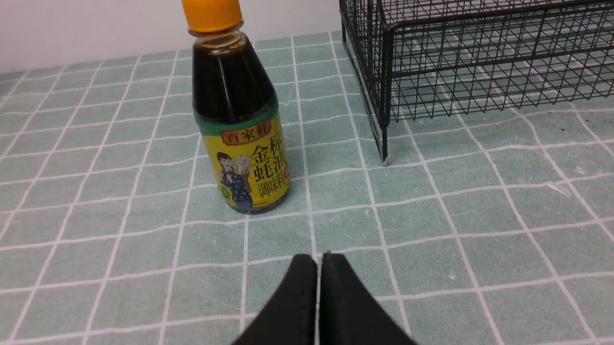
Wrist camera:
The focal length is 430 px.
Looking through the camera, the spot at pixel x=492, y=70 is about 41.5 cm away.
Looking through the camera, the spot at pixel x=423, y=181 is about 33.3 cm away.
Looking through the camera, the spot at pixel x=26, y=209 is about 34.9 cm away.
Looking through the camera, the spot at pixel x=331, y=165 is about 35.8 cm away.
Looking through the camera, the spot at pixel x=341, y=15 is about 51.5 cm away.
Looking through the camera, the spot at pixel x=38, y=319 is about 27.0 cm away.
